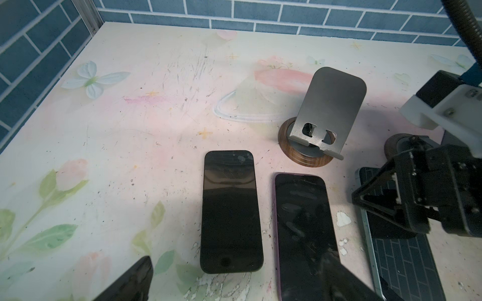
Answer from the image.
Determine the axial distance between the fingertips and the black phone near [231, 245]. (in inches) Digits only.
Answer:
3.0
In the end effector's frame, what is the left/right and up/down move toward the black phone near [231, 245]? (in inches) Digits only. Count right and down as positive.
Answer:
[-0.1, 3.2]
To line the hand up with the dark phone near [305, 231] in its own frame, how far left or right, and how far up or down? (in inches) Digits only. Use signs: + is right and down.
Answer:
[3.5, 3.0]
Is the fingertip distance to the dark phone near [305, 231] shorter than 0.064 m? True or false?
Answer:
false
